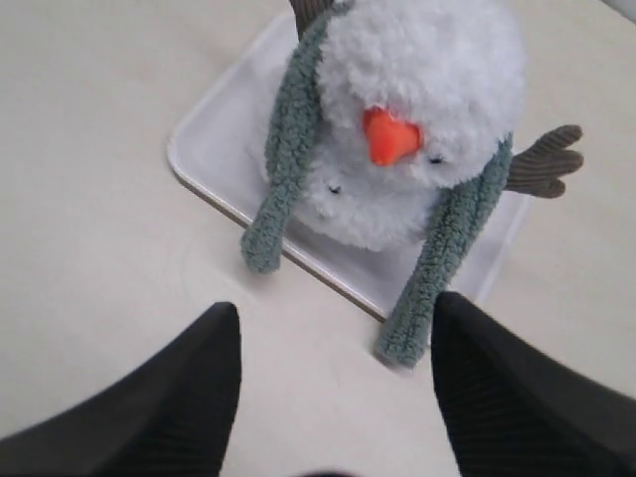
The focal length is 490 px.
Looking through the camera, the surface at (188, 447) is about 7.9 cm away.
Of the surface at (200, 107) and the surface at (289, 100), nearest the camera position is the surface at (289, 100).
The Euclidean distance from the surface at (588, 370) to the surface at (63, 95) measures 45.3 cm.
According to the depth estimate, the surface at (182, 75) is 40.5 cm from the camera.
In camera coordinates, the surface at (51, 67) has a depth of 38.3 cm.
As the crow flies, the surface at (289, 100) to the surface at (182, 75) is 16.1 cm.
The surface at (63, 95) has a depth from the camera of 37.7 cm.
